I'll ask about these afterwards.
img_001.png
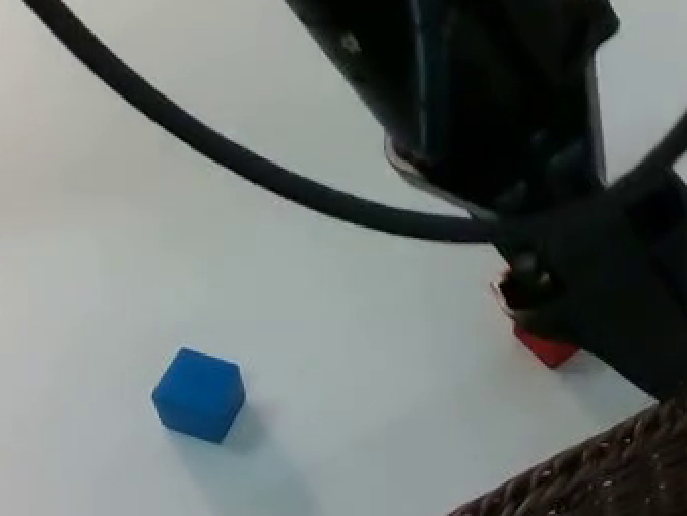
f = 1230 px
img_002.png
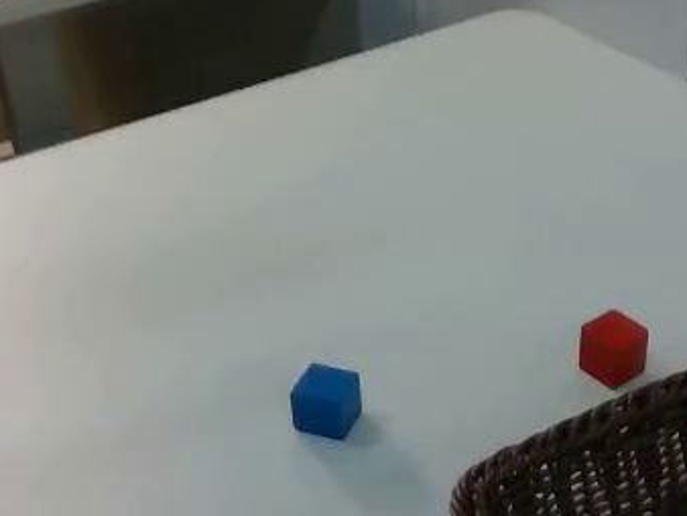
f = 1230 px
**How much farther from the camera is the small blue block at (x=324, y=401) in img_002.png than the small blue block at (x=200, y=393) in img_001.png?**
12.1 cm

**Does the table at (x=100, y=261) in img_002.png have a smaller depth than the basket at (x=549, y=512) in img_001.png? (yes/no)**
no

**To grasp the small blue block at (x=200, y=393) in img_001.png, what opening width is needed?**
approximately 3.8 cm

